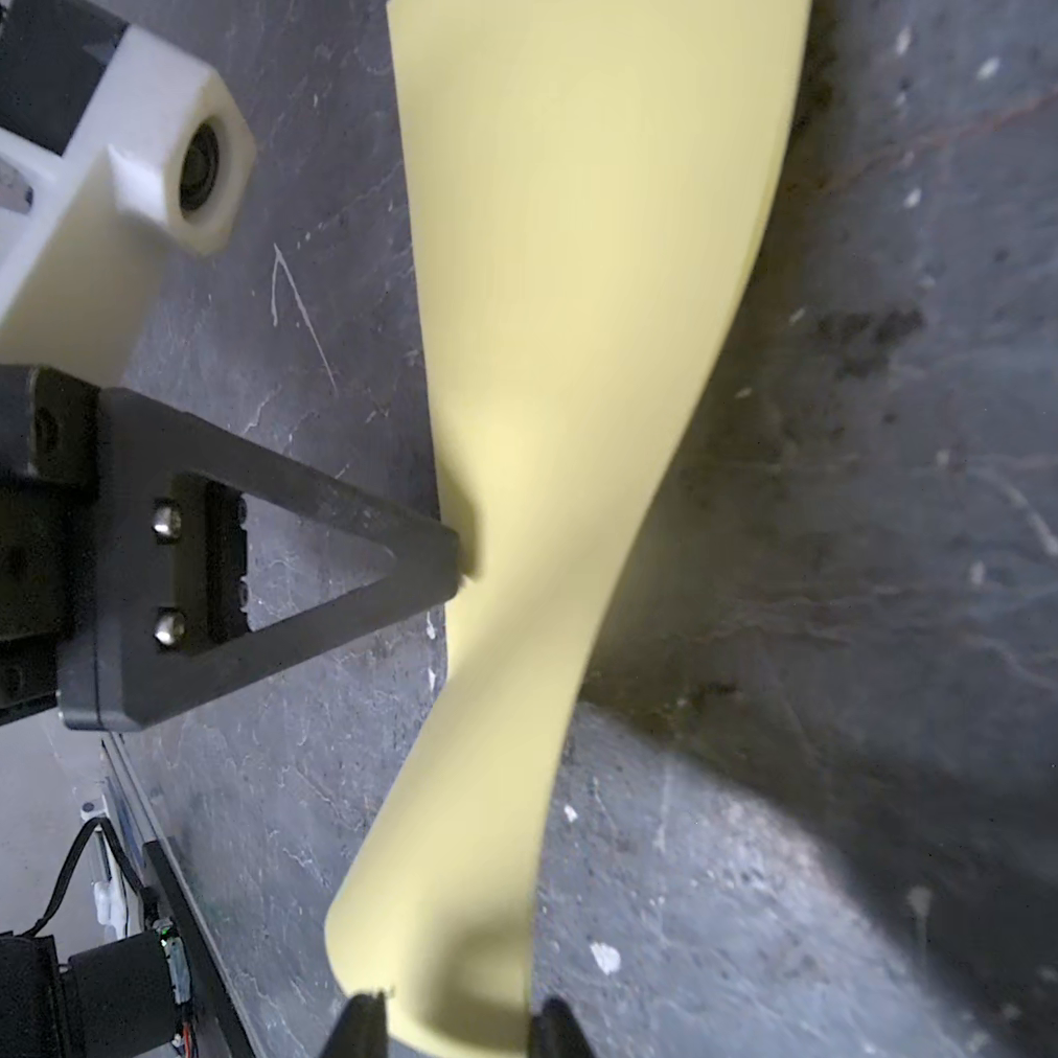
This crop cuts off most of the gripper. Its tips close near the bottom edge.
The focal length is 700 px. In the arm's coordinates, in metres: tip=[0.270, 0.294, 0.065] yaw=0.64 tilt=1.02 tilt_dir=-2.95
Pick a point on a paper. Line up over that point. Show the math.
Paper: at (581, 323)
Where the gripper would land: (695, 915)
Error right in the image: about -0.022 m
Error up in the image: about 0.099 m
Image right, in the arm's axes = (cos(yaw), sin(yaw)) = (cos(0.64), sin(0.64)) = (0.802, 0.597)
Image up, in the arm's axes = (-sin(yaw), cos(yaw)) = (-0.597, 0.802)
Move = error right * image right + error up * image up = -0.022 * (0.802, 0.597) + 0.099 * (-0.597, 0.802) = (-0.077, 0.066) m
New position = tip + move = (0.270, 0.294) + (-0.077, 0.066) = (0.193, 0.360) m
Distance to move = sqrt((-0.077)^2 + 0.066^2) = 0.101 m
Lined up already (within 0.02 m)? 0.101 >= 0.02, so no
